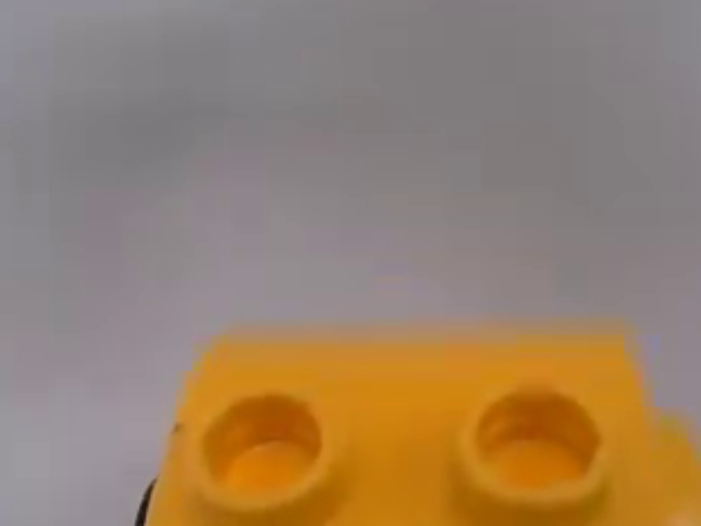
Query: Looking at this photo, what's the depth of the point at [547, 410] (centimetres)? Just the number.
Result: 6.0
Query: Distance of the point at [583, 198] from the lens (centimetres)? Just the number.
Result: 16.2
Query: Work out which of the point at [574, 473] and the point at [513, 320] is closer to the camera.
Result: point at [574, 473]
